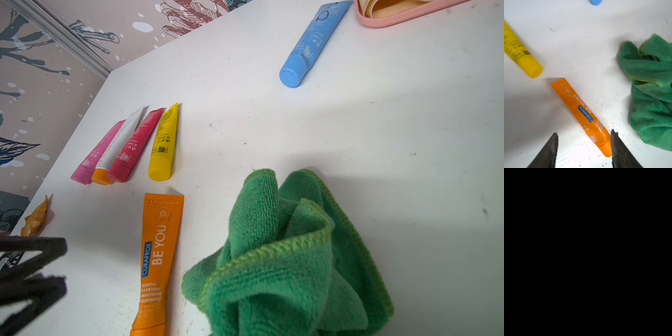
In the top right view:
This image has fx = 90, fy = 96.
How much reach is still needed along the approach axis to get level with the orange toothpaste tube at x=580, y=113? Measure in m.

0.058 meters

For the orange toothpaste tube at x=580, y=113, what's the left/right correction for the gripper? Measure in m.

0.005 meters to the left

